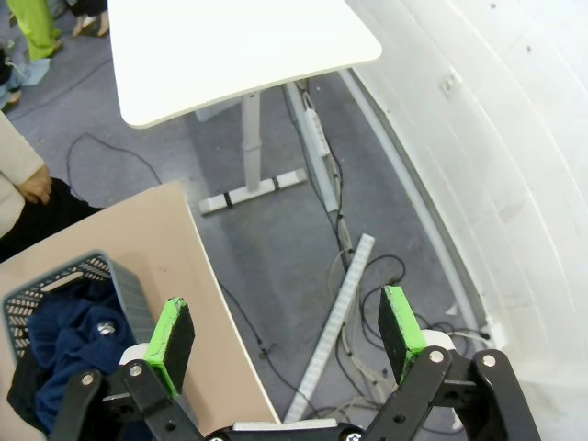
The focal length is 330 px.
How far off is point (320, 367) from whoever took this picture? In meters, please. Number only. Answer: 1.34
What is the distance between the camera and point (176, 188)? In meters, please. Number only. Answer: 0.55
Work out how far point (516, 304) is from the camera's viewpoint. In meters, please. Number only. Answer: 1.17
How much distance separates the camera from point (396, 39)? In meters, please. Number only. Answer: 1.28
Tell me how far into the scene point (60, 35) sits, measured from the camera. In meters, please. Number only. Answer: 1.67
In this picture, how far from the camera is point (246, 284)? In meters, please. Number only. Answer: 1.42
